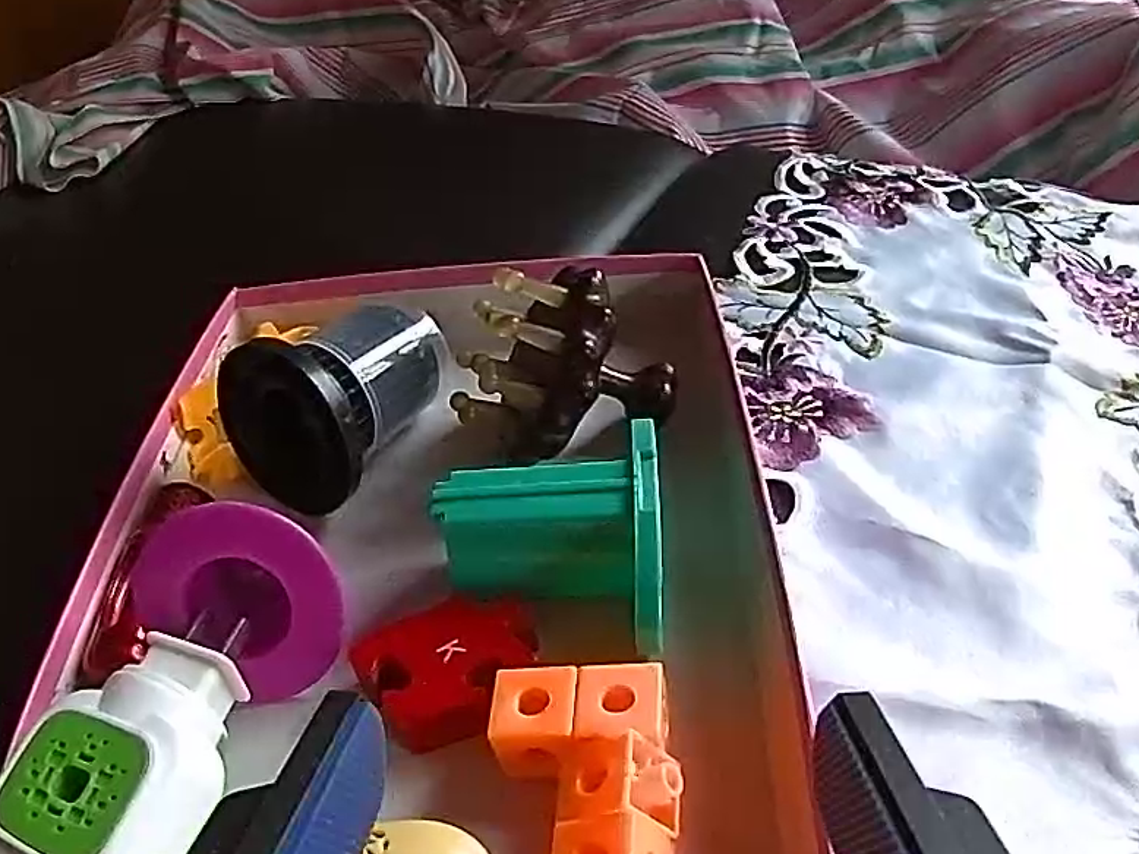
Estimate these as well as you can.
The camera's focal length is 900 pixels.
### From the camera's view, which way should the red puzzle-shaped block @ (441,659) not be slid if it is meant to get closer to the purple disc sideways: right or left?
right

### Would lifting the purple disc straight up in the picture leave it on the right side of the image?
no

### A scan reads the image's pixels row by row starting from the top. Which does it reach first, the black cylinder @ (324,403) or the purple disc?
the black cylinder

